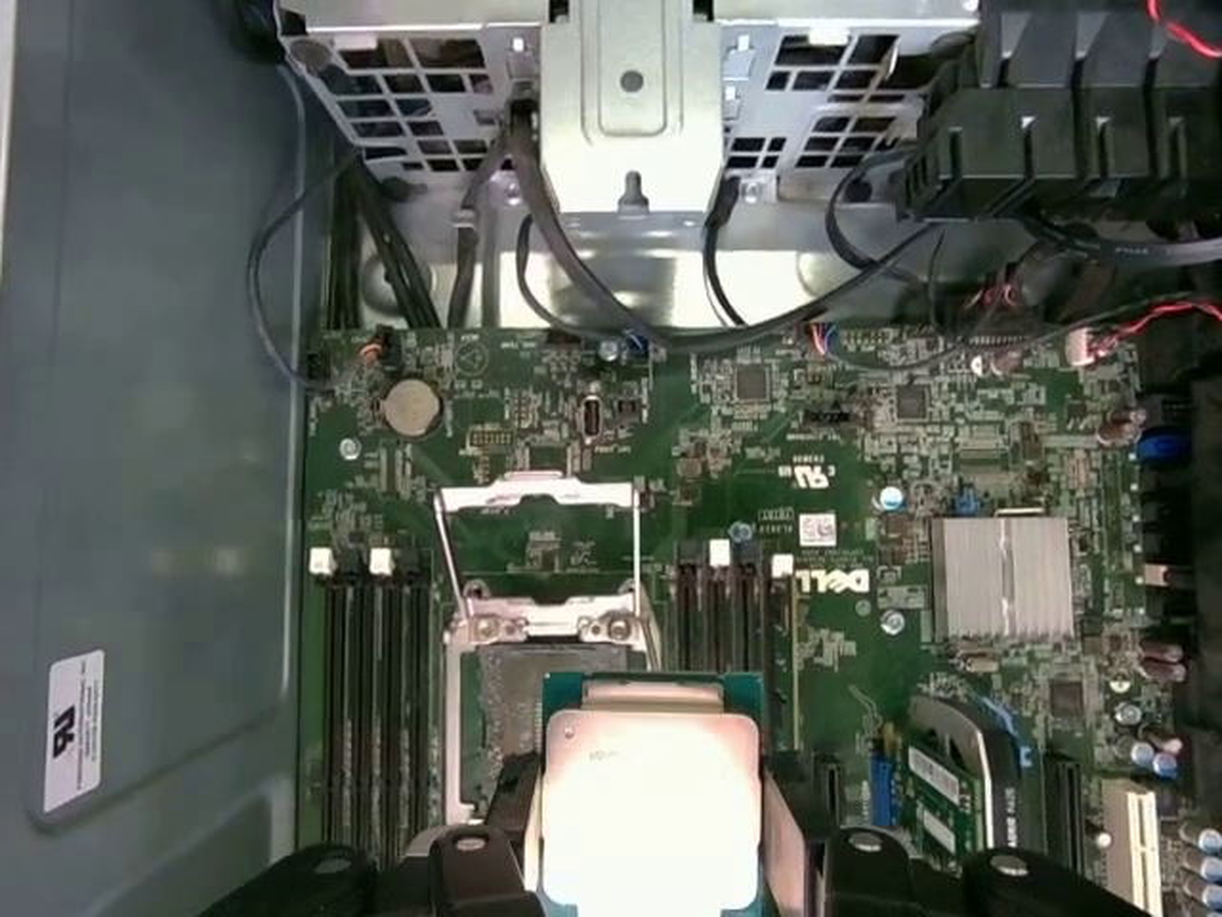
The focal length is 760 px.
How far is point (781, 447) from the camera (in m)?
0.274
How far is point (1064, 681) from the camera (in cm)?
26.6
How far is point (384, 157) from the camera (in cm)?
27.8
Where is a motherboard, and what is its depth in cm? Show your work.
Location: (909, 545)
Edge pixels: (308, 571), (1154, 630)
Span in the image = sqrt((1154 - 308)**2 + (630 - 571)**2) = 848 px
Physical span ~ 29.7 cm
Distance = focal length * physical span / span in the image = 760 * 29.7 / 848 = 26.6 cm
